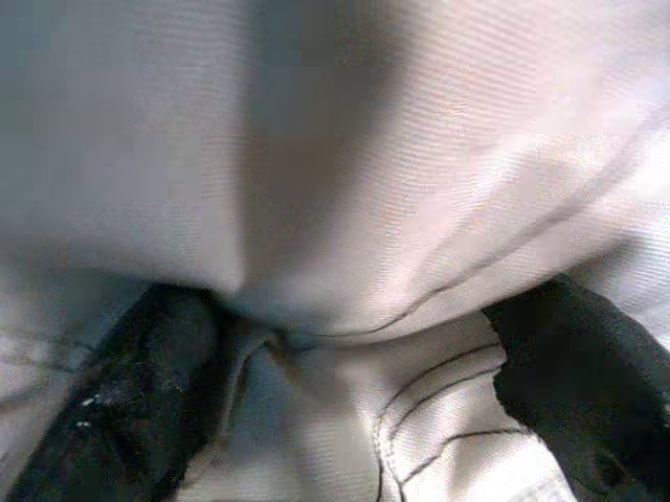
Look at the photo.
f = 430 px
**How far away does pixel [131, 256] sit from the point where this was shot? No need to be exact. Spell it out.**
Seven centimetres

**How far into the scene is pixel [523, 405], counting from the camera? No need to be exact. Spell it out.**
Eight centimetres

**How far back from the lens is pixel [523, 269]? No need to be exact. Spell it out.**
Eight centimetres

